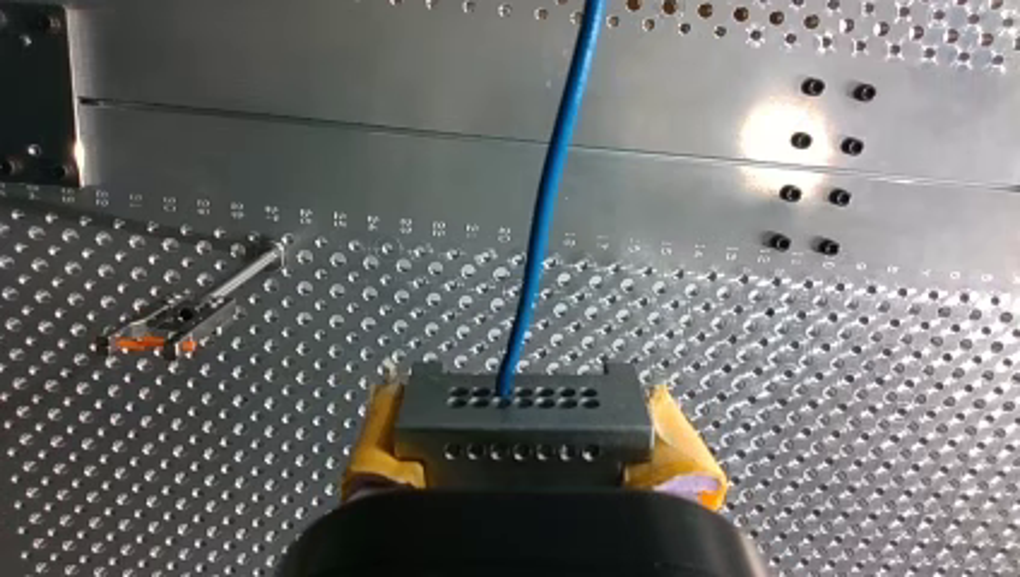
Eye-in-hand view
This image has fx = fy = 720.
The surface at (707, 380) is 0.0 centimeters above the work surface.
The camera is 43.2 centimeters above the work surface.
